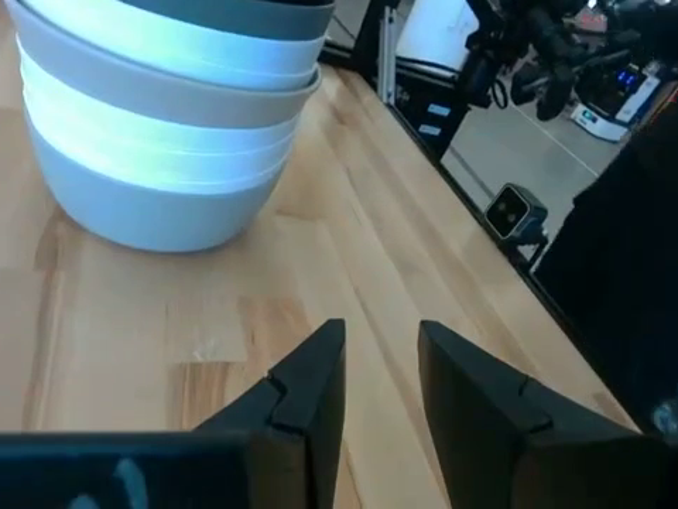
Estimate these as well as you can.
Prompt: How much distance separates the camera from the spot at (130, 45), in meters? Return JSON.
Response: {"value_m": 0.197}

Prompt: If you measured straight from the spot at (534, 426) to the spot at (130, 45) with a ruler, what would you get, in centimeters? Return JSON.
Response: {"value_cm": 21.2}

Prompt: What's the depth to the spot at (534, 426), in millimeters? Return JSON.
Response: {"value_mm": 59}

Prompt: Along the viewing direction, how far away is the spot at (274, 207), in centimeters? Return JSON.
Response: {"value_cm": 33.8}

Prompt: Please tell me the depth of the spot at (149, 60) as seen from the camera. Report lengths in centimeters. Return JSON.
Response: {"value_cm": 20.2}

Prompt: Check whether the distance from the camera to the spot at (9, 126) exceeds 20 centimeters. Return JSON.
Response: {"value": true}

